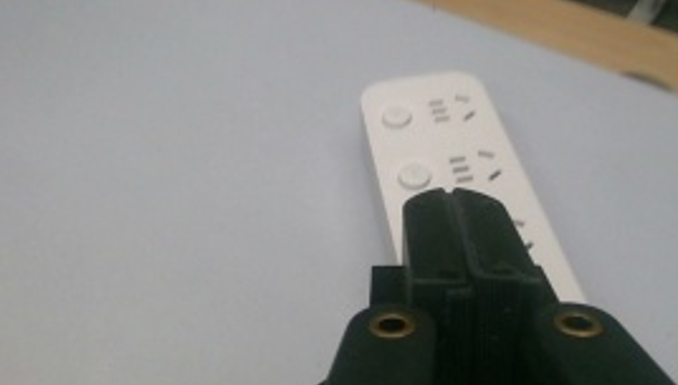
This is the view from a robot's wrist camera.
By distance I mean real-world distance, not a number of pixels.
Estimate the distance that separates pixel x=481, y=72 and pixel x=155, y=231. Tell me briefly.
0.221m or so.
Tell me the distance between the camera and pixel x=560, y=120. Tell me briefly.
Estimated at 0.319m.
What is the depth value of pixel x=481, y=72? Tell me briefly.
Around 0.355m.
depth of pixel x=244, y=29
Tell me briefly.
Estimated at 0.410m.
